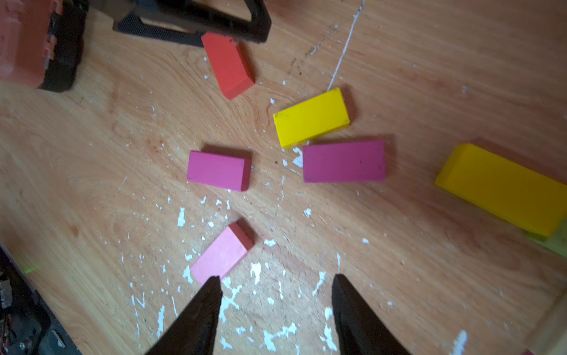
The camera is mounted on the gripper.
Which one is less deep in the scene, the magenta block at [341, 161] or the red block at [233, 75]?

magenta block

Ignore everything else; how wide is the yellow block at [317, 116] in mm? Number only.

30

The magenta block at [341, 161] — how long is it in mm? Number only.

60

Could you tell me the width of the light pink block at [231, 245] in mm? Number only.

30

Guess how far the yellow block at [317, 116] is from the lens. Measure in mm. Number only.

163

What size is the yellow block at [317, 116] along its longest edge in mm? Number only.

58

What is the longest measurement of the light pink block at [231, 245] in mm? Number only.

65

